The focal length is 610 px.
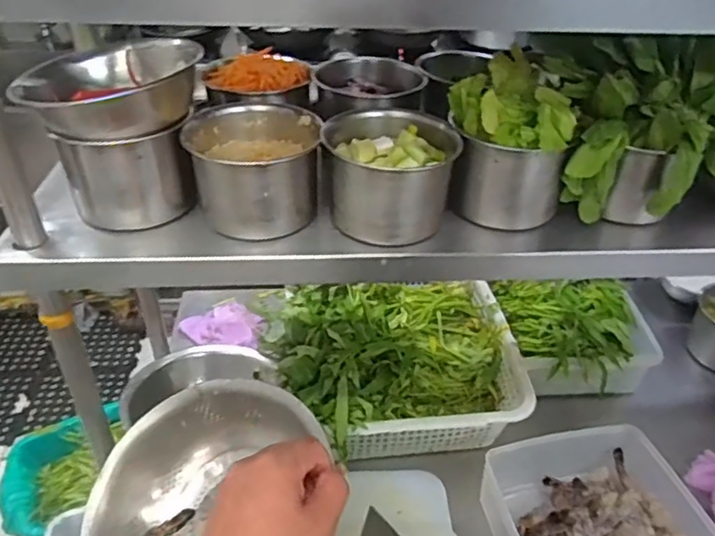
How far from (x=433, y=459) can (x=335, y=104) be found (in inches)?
21.08

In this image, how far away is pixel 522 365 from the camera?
0.917 meters

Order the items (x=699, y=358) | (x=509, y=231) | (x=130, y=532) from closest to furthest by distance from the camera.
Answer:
1. (x=509, y=231)
2. (x=130, y=532)
3. (x=699, y=358)

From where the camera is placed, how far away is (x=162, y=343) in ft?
3.043

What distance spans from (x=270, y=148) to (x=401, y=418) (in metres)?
0.432

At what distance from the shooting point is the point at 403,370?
2.915 feet

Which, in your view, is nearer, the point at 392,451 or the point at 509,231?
the point at 509,231

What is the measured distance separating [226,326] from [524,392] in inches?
20.45

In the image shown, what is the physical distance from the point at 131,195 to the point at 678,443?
39.36 inches

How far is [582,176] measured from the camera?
0.537m

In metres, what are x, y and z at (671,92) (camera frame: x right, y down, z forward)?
(0.252, -0.141, 0.480)

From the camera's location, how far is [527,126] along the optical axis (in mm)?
512

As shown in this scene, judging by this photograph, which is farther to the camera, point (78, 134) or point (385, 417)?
point (385, 417)

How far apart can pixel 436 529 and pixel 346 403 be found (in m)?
0.199

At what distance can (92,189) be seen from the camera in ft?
1.785

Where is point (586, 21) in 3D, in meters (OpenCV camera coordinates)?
(0.465, -0.499, 1.219)

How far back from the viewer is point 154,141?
0.540m

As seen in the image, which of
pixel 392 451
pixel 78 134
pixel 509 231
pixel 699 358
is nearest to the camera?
pixel 78 134

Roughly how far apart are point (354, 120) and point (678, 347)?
0.855 m

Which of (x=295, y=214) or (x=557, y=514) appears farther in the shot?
(x=557, y=514)

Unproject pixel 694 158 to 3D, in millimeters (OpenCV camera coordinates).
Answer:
(288, -94, 510)

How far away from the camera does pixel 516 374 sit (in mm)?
903

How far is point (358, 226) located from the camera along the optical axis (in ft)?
1.825
